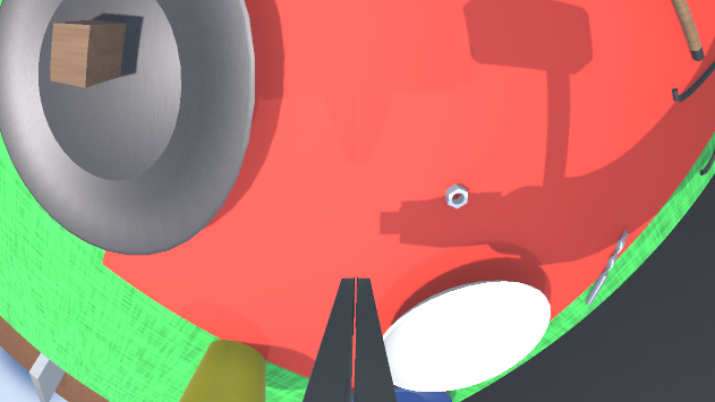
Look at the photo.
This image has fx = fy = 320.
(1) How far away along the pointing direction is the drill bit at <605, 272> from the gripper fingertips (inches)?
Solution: 2.9 in ahead.
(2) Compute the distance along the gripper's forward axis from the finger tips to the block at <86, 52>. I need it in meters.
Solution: 0.024 m.
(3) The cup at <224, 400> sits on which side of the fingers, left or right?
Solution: Left, no doubt.
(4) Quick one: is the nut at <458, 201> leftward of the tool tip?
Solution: Nope.
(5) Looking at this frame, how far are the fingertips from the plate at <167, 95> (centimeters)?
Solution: It measures 15.0 cm.
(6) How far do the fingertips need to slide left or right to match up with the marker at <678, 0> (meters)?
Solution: Probably 0.241 m right.
